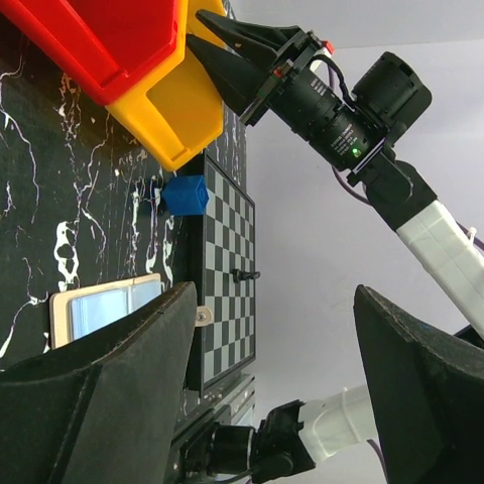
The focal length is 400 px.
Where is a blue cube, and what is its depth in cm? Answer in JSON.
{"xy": [184, 194], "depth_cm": 42.8}
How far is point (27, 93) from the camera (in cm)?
24.5
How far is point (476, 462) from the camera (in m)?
0.063
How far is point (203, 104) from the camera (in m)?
0.404
